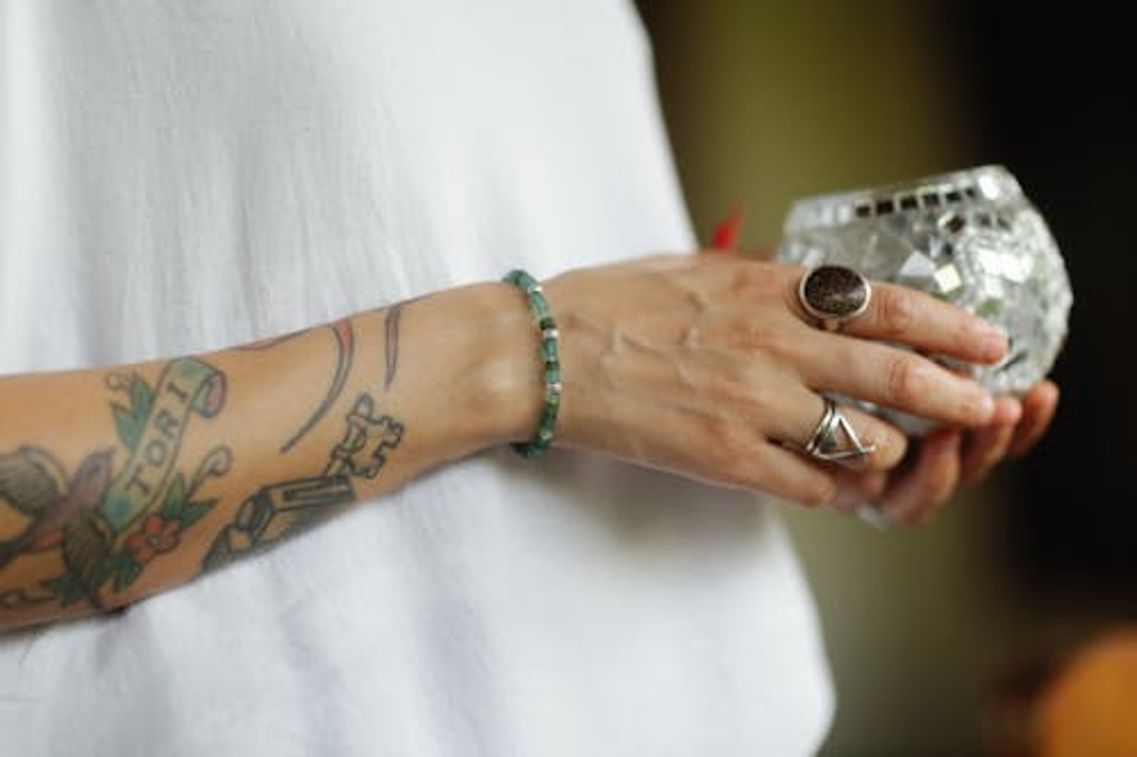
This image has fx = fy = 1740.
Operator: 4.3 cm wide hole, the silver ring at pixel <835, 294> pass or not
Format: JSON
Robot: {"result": true}
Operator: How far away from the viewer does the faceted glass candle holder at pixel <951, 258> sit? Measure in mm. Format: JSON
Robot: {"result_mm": 625}
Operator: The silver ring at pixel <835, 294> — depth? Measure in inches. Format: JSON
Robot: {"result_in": 23.9}
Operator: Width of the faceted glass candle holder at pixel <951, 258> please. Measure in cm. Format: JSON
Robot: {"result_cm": 9.9}
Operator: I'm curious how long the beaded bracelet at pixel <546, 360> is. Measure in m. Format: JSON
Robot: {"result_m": 0.061}
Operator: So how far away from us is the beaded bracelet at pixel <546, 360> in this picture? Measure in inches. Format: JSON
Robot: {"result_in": 23.2}
